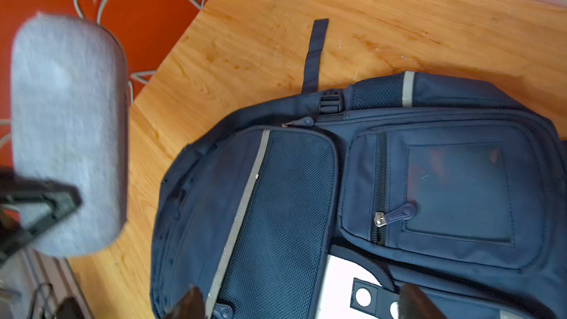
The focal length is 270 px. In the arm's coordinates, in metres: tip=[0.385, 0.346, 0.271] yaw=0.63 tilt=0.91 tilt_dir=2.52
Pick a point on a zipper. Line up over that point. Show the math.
Zipper: at (380, 200)
Where the gripper would land: (376, 274)
Gap right in the picture ≈ 0.011 m
Gap up in the picture ≈ 0.065 m
Picture right, in the arm's axes = (cos(yaw), sin(yaw)) = (cos(0.63), sin(0.63)) = (0.808, 0.589)
Picture up, in the arm's axes = (-sin(yaw), cos(yaw)) = (-0.589, 0.808)
Move = gap right × picture right + gap up × picture up = 0.011 × (0.808, 0.589) + 0.065 × (-0.589, 0.808) = (-0.029, 0.059) m
Target = tip + move = (0.385, 0.346) + (-0.029, 0.059) = (0.356, 0.405) m
Distance to move = √((-0.029)² + 0.059²) = 0.066 m
Lined up to begin with (within 0.02 m)? 0.066 ≥ 0.02, so no
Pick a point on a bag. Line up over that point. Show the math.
Bag: at (340, 195)
Where the gripper would land: (376, 274)
Gap right in the picture ≈ -0.031 m
Gap up in the picture ≈ 0.073 m
Picture right, in the arm's axes = (cos(yaw), sin(yaw)) = (cos(0.63), sin(0.63)) = (0.808, 0.589)
Picture up, in the arm's axes = (-sin(yaw), cos(yaw)) = (-0.589, 0.808)
Move = gap right × picture right + gap up × picture up = -0.031 × (0.808, 0.589) + 0.073 × (-0.589, 0.808) = (-0.068, 0.041) m
Target = tip + move = (0.385, 0.346) + (-0.068, 0.041) = (0.317, 0.387) m
Distance to move = √((-0.068)² + 0.041²) = 0.079 m
Lined up to begin with (within 0.02 m)? 0.079 ≥ 0.02, so no
